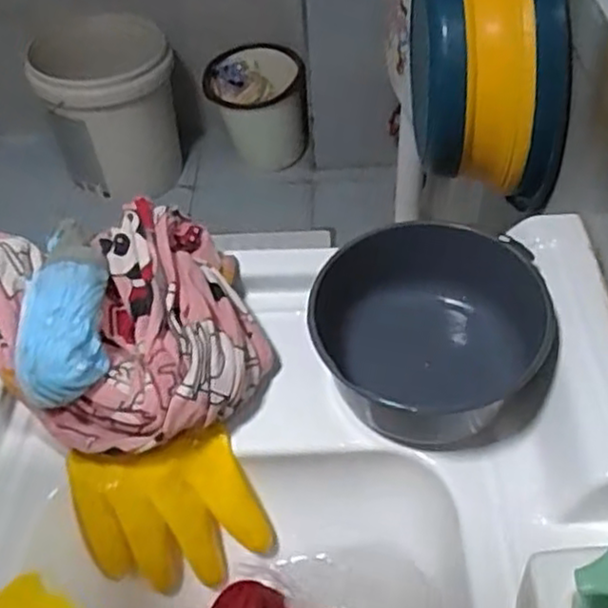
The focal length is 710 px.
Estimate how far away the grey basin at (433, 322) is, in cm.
54.0
